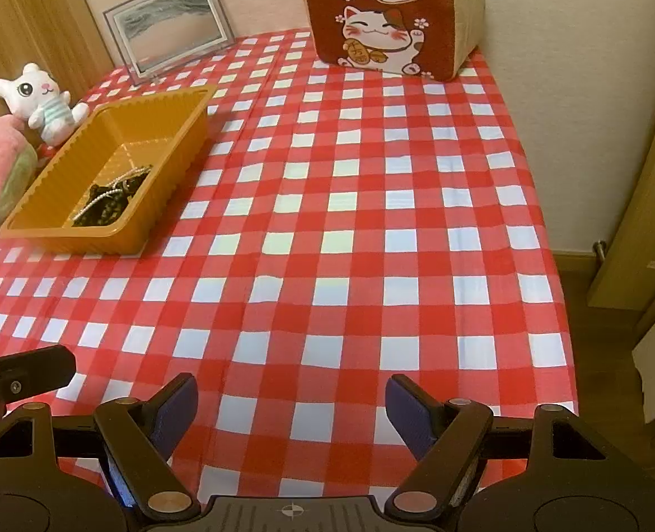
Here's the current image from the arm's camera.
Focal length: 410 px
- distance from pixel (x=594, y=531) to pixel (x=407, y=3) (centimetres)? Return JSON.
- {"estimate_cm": 58.3}
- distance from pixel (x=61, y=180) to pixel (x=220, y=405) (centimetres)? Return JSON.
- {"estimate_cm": 40.0}
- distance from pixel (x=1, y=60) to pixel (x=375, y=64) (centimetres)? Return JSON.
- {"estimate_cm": 67.4}
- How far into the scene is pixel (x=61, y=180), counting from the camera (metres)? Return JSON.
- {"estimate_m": 0.471}
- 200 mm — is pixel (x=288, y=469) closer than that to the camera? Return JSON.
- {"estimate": false}
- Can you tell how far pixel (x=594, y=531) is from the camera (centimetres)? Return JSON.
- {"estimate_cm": 4.3}
